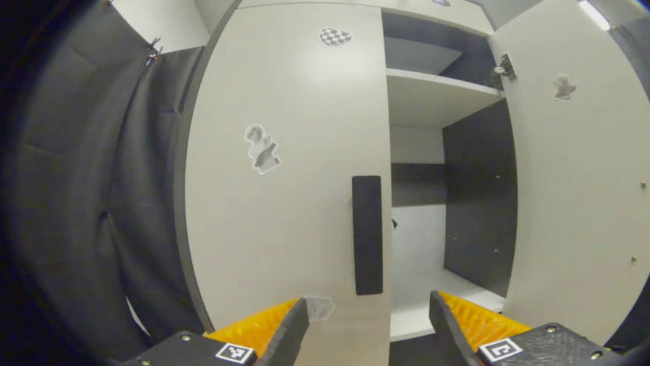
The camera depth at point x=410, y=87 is 354 mm.
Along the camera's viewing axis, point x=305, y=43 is 286 mm out.
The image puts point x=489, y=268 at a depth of 391 mm.
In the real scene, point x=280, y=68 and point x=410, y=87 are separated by 220 mm, point to point.
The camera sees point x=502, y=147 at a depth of 352 mm.
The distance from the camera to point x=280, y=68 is 282 mm.
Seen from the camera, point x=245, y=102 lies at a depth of 277 mm.
